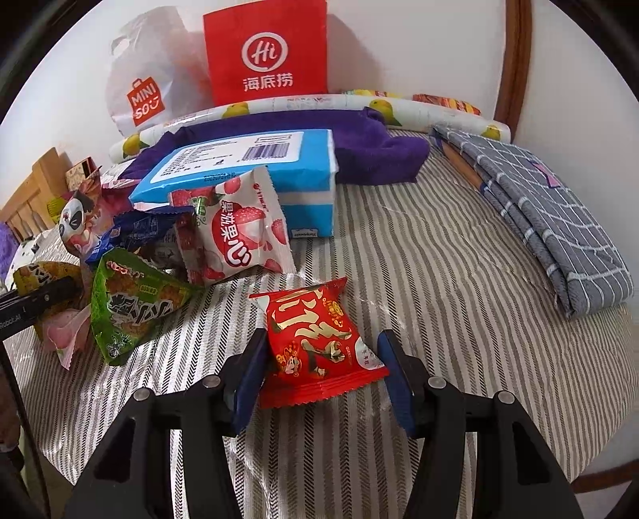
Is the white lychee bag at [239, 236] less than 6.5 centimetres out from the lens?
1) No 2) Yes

1

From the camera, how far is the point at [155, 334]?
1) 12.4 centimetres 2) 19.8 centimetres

1

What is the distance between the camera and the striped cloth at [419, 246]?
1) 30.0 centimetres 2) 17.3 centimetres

2

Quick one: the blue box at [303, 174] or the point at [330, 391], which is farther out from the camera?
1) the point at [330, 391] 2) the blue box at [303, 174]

2

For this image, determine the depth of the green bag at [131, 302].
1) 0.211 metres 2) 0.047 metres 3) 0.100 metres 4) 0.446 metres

3

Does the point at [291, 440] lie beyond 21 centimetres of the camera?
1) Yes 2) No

2

